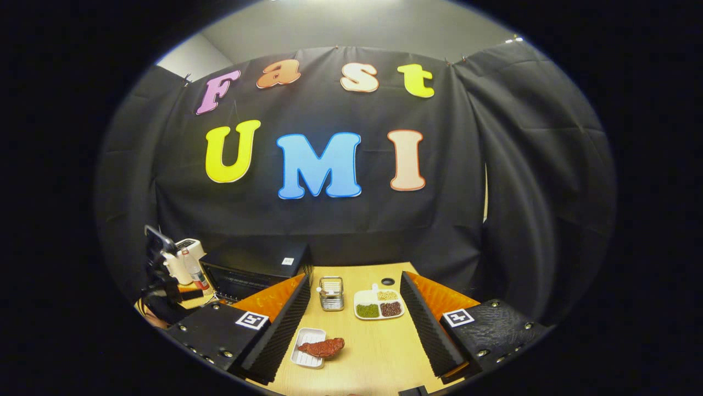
- For the spot at <489, 145> and the spot at <433, 278>, whose distance to the camera is larger?
- the spot at <433, 278>
- Not the pixel distance, the real one: how far is the spot at <376, 190> from the spot at <433, 278>, in centimetres? Spell it out.
- fifty-seven centimetres
- How far away does the spot at <333, 264> sit from the point where this was shot, in centimetres? Spell it out.
- seventy-four centimetres
